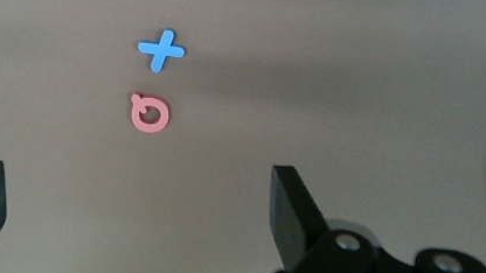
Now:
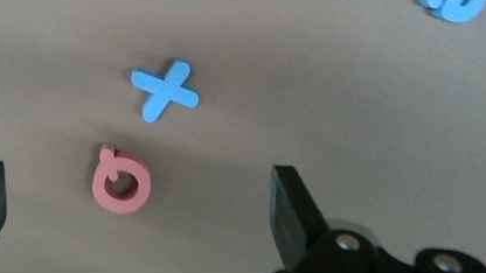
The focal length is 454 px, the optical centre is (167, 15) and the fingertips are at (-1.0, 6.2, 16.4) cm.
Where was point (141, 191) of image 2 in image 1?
[163, 116]
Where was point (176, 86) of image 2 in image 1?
[168, 46]
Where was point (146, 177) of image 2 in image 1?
[164, 107]
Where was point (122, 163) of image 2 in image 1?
[147, 101]
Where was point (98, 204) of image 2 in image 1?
[138, 129]
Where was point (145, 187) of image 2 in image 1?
[165, 113]
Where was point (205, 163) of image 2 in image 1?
[200, 90]
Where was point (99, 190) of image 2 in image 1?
[137, 121]
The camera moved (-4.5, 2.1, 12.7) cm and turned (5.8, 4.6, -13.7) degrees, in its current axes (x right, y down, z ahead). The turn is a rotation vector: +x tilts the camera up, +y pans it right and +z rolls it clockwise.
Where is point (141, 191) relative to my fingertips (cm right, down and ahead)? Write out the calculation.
In image 1: (163, 116)
Lens distortion: small
Without the rotation = (163, 116) rotated by (-5.8, -4.6, 13.7) degrees = (96, 157)
Parallax in x = 96 - 141 = -45 px
Pixels from centre = 96 - 167 = -71 px
Depth = (focal length * move right - pixels from centre * move ahead) / parallax = (454 * (-4.5) - (-71) * 12.7) / (-45) = (-2043 - (-901.7)) / (-45) = -1141.3 / (-45) = 25.4 cm
Right of the camera = (x - centre x) * depth / focal length = (141 - 167) * 25.4 / 454 = -1.5 cm
Down from the camera = (y - centre y) * depth / focal length = (191 - 15) * 25.4 / 454 = 9.8 cm
From the fingertips = (right, down, depth) - fingertips = (-1.5, 9.8, 25.4) - (-1.0, 6.2, 16.4) = (-0.5, 3.6, 9.0) cm
Between the fingers? no
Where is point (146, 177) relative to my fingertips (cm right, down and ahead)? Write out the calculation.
In image 1: (164, 107)
Lens distortion: small
Without the rotation = (164, 107) rotated by (-5.8, -4.6, 13.7) degrees = (99, 148)
Parallax in x = 99 - 146 = -47 px
Pixels from centre = 99 - 167 = -68 px
Depth = (focal length * move right - pixels from centre * move ahead) / parallax = (454 * (-4.5) - (-68) * 12.7) / (-47) = (-2043 - (-863.6)) / (-47) = -1179.4 / (-47) = 25.1 cm
Right of the camera = (x - centre x) * depth / focal length = (146 - 167) * 25.1 / 454 = -1.2 cm
Down from the camera = (y - centre y) * depth / focal length = (177 - 15) * 25.1 / 454 = 9.0 cm
From the fingertips = (right, down, depth) - fingertips = (-1.2, 9.0, 25.1) - (-1.0, 6.2, 16.4) = (-0.2, 2.8, 8.7) cm
Between the fingers? no
